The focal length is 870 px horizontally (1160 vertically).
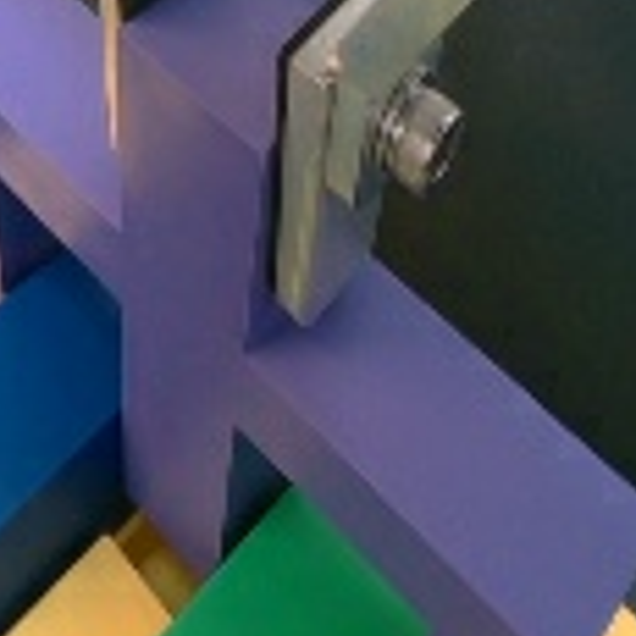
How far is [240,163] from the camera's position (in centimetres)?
12.4

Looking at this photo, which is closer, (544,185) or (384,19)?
(384,19)

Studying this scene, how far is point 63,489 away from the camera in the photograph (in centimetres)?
18.1

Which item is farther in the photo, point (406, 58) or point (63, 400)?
point (63, 400)

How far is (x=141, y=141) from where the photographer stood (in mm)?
138

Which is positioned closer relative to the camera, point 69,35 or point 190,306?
point 190,306

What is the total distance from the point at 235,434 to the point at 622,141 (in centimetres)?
15.4

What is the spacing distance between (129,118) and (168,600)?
12.0 cm

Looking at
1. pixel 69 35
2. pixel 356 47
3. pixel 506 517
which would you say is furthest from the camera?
pixel 69 35

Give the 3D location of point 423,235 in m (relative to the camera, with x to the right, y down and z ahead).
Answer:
(0.035, -0.021, 0.309)

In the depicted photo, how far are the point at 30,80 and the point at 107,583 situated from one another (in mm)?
87

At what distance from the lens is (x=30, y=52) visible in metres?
0.176

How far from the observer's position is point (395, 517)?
0.446ft

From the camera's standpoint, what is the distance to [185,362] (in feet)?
0.521

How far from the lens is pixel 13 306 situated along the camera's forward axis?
194mm

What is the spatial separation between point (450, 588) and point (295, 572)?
1.89 inches

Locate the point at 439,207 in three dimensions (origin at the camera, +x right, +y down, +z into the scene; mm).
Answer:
(40, -28, 303)

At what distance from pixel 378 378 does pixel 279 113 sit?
0.042m

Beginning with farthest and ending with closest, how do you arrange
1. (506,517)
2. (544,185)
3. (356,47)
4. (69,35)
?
(544,185) > (69,35) > (506,517) > (356,47)

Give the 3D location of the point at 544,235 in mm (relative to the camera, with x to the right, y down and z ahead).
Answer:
(70, -19, 284)

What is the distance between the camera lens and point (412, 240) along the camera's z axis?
31.3 centimetres

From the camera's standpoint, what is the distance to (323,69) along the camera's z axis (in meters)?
0.112

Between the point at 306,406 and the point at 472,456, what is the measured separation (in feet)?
0.089
